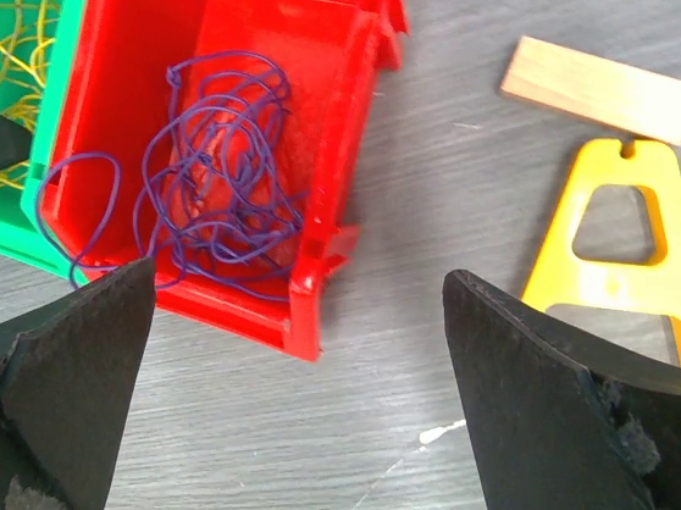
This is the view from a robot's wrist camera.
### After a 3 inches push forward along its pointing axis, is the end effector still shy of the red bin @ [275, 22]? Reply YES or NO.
YES

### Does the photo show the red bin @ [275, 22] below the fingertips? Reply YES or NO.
NO

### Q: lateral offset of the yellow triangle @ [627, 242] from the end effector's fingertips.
5.7 inches to the right

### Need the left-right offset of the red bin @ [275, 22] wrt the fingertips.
0.5 inches to the left

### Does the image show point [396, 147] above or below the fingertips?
above

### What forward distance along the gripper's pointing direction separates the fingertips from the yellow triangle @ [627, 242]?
approximately 2.2 inches

